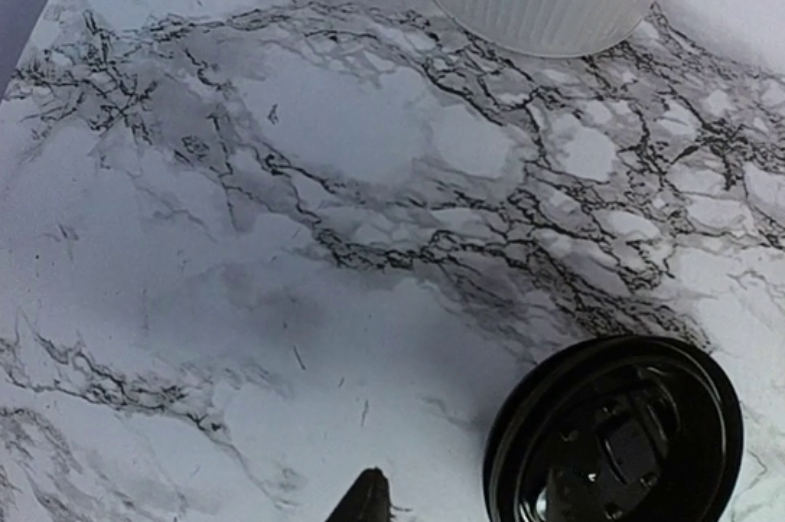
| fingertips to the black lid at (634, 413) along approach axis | 45 mm |
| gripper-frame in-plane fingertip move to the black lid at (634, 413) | Right 54 mm; down 25 mm |
